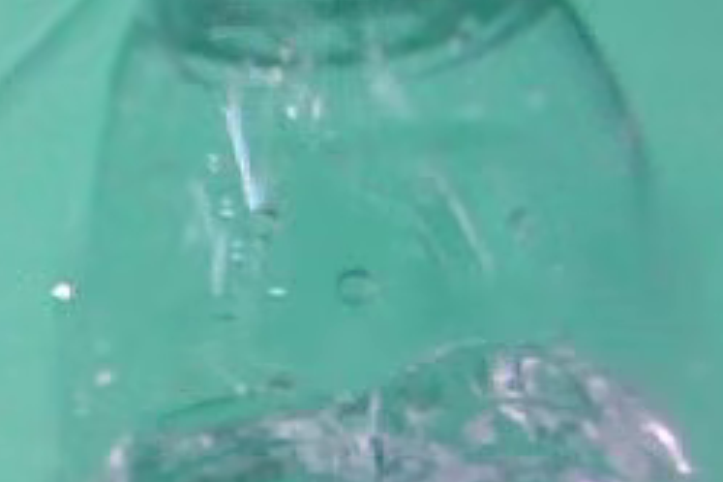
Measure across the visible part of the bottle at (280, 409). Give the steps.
Real span ≈ 13.0 cm
Edge pixels: (65, 409), (675, 409)
Span in pixels = 675 − 65 = 610 px
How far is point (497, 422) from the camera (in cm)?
29.6
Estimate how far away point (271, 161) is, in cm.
39.9
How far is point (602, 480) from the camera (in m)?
0.279
